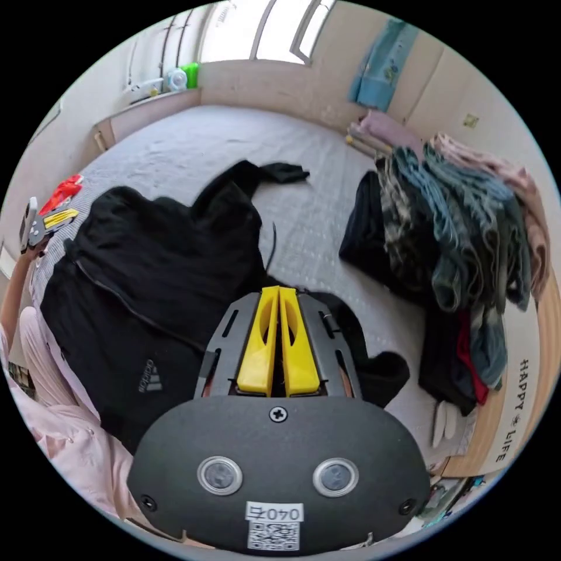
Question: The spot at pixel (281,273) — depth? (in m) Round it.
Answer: 0.36

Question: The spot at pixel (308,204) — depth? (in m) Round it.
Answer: 0.49

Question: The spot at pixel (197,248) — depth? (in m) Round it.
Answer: 0.31

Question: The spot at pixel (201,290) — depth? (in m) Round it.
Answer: 0.28

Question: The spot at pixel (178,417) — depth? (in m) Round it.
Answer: 0.04

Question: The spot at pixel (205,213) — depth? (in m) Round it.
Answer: 0.33

